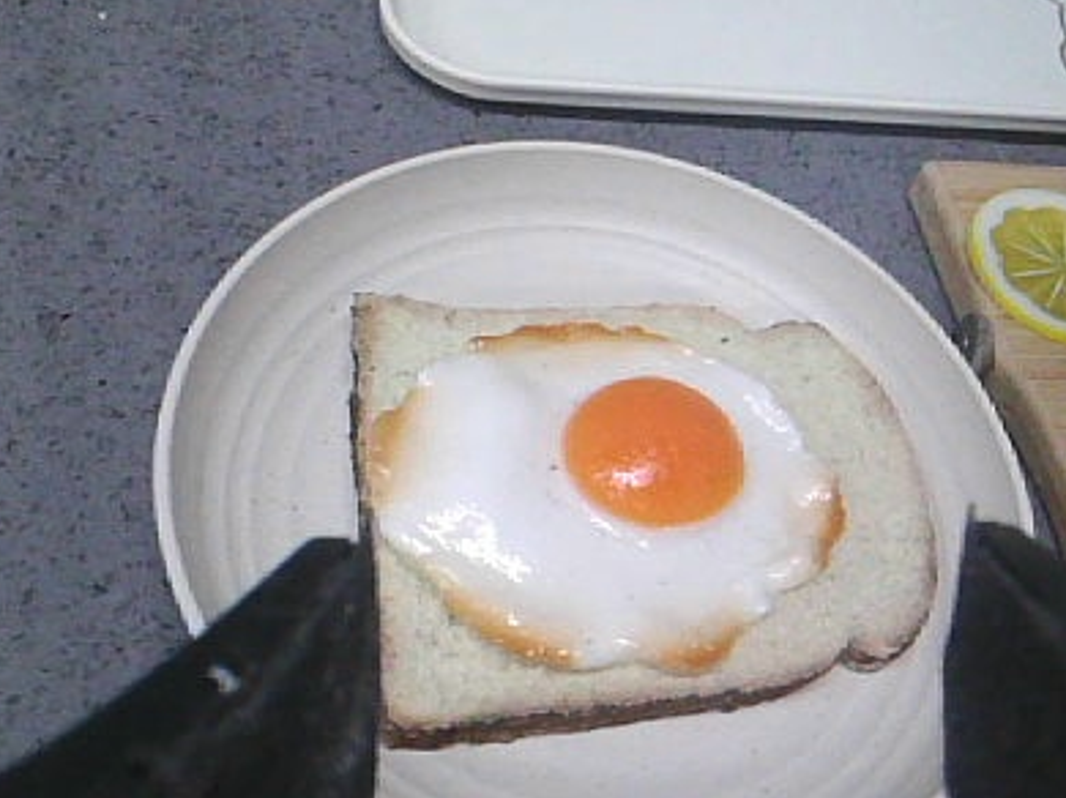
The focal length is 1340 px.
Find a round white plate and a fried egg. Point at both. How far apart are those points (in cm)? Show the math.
Round white plate: at (271, 337), depth ≈ 31.8 cm
Fried egg: at (649, 452), depth ≈ 30.0 cm
Difference in the image plane ≈ 9.3 cm
Depth difference = 31.8 - 30.0 = 1.8 cm
Distance = sqrt(difference in the image plane^2 + depth difference^2) = sqrt(9.3^2 + 1.8^2) = 9.5 cm
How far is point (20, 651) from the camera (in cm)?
26.8
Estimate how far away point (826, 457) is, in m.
0.321
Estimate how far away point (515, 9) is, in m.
0.435
